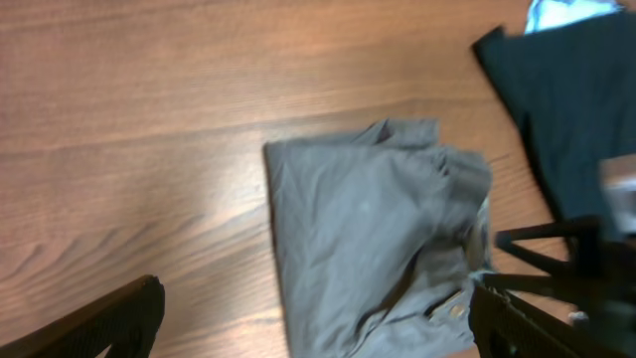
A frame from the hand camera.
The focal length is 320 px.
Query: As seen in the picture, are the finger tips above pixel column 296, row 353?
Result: yes
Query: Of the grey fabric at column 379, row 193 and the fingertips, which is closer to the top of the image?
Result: the grey fabric at column 379, row 193
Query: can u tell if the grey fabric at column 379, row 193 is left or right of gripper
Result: right
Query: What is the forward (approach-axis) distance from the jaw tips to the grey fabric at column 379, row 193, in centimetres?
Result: approx. 26.3 centimetres
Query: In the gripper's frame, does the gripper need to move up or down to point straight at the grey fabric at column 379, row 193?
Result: down
